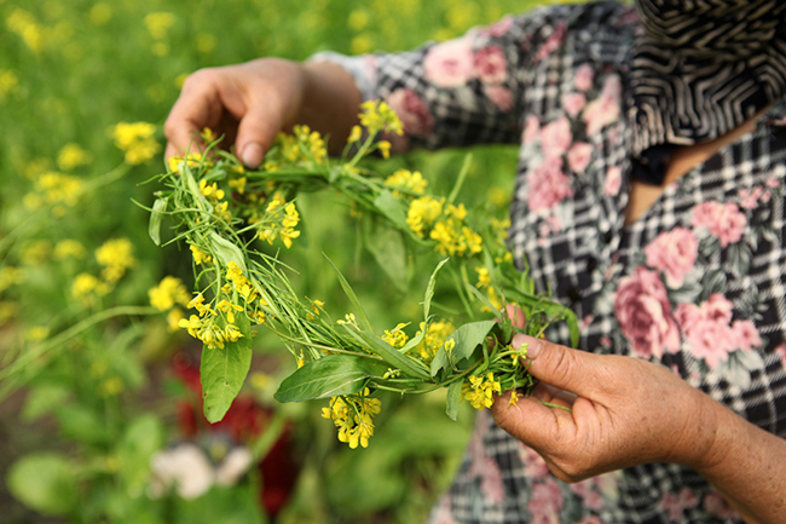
**How long is the bouquet of wildflowers at pixel (302, 322) in actual size?**
27.8 centimeters

**The green leaf at pixel (329, 378) width?**
2.3 centimeters

**Find the distance between the bouquet of wildflowers at pixel (302, 322) and the green leaf at pixel (329, 378).**
4.1 centimeters

